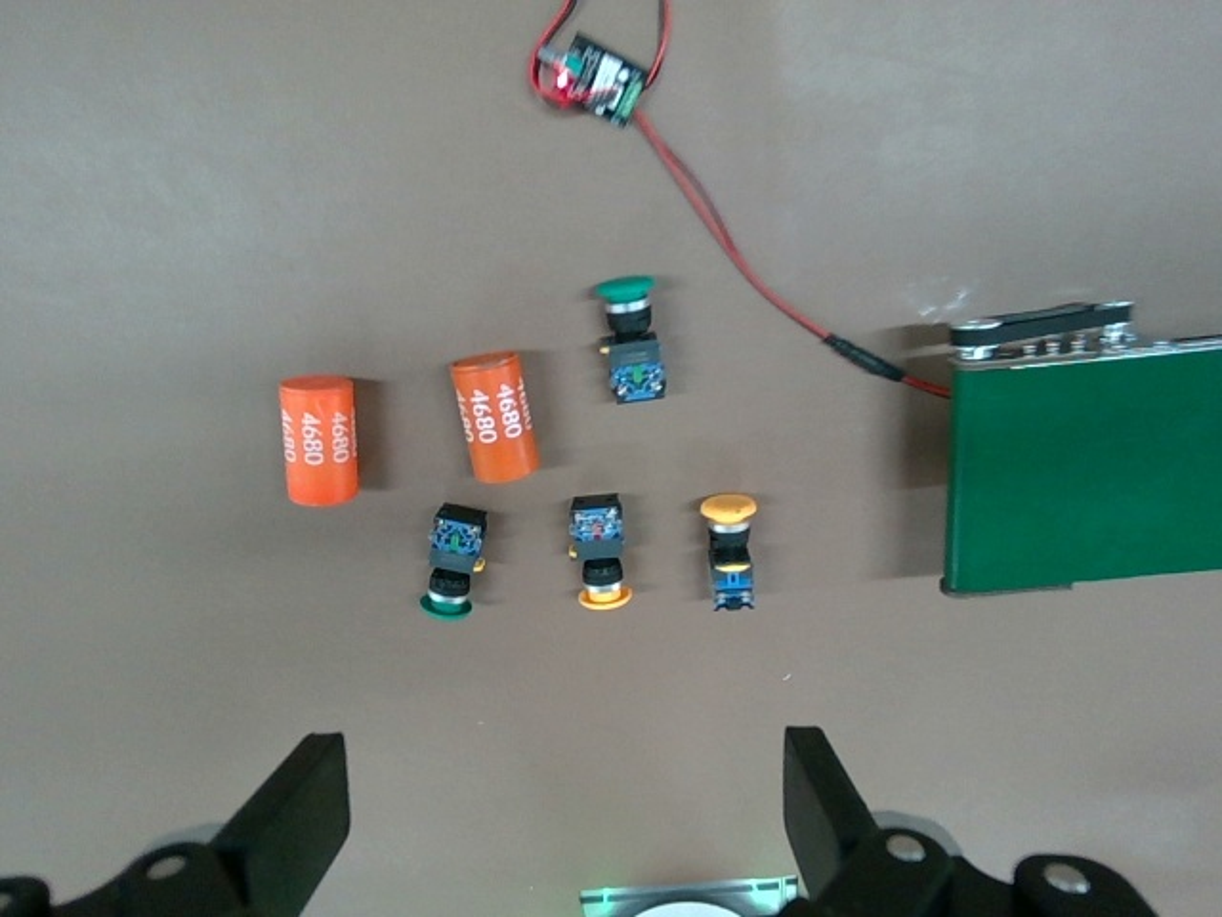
Question: What's the orange cylinder at (493, 409)'s width, in centimetres? Reply in plain English.
Answer: Around 4.4 centimetres across.

Question: real length of the orange cylinder at (493, 409), in centimetres? Reply in plain English.
Answer: Somewhere around 8.4 centimetres.

Question: Checking: how far is the orange cylinder at (493, 409) from my camera right now, in centimetres? Reply in plain English.
Answer: That's 47.5 centimetres.

